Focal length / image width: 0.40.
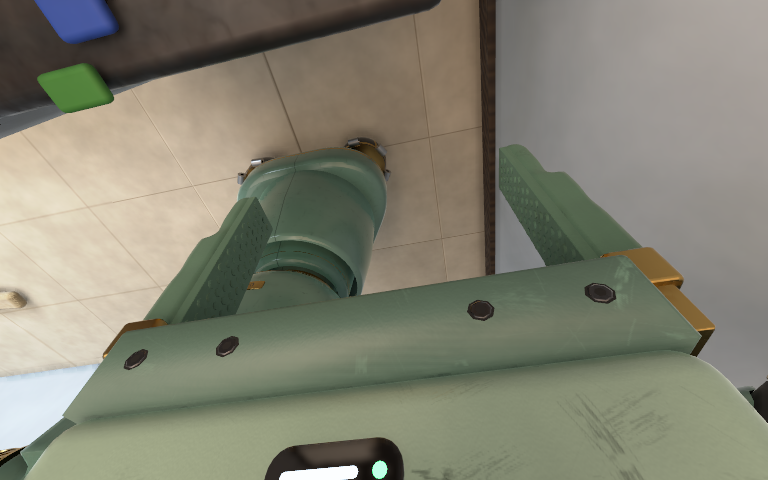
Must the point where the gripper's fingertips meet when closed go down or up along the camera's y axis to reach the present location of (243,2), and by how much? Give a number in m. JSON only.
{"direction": "up", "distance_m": 0.192}

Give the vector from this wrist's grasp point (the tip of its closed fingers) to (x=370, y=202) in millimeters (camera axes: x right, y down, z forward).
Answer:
(-37, -90, 823)

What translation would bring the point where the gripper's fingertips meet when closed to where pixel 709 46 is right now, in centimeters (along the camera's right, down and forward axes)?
(29.7, -15.2, 14.1)

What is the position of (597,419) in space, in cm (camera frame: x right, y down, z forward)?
(2.7, 2.3, 4.2)

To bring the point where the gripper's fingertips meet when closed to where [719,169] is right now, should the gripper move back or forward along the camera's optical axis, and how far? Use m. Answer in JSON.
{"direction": "forward", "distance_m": 0.151}

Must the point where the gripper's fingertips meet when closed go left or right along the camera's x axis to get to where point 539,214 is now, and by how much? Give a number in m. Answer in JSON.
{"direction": "right", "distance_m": 0.053}

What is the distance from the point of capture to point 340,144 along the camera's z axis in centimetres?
113.1

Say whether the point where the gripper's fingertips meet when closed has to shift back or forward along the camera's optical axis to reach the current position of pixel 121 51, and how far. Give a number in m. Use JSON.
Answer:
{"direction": "forward", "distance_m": 0.163}

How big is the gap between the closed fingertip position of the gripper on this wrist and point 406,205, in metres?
1.14

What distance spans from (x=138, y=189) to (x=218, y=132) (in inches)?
16.87

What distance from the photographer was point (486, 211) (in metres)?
1.26

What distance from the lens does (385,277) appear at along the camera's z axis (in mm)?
1522

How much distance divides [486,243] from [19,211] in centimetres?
188.7

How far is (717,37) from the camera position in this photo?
0.930ft

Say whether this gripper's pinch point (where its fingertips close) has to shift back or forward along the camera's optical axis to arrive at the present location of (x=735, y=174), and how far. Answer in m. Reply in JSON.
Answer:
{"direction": "forward", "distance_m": 0.137}

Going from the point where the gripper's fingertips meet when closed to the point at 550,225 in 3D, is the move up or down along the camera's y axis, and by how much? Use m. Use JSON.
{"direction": "down", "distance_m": 0.018}

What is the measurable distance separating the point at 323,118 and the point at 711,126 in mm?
972

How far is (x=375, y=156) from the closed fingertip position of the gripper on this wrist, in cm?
89.8

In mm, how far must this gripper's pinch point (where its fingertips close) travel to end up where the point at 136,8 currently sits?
323

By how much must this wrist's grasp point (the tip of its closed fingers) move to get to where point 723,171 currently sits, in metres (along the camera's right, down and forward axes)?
(0.317, -0.041, 0.148)
